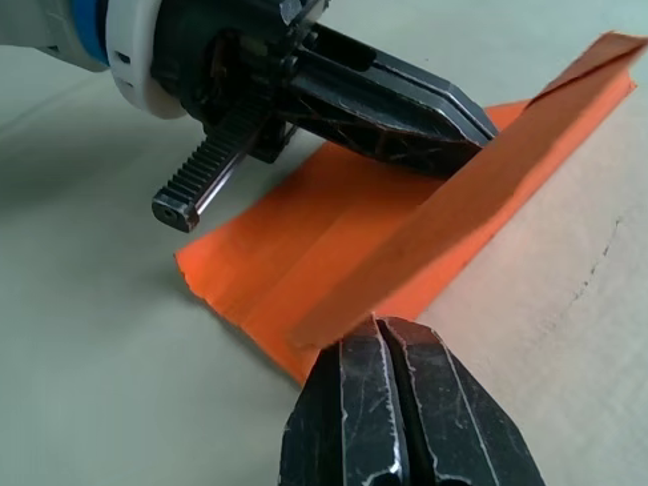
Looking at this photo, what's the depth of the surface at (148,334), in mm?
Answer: Around 165 mm.
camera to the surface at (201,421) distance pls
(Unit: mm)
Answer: I'd say 142 mm.
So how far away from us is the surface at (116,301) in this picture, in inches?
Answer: Around 7.0 in.
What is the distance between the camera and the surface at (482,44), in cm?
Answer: 20.6 cm.
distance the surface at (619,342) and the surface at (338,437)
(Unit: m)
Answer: Approximately 0.095 m.
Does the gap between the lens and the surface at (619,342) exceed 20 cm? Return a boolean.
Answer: False
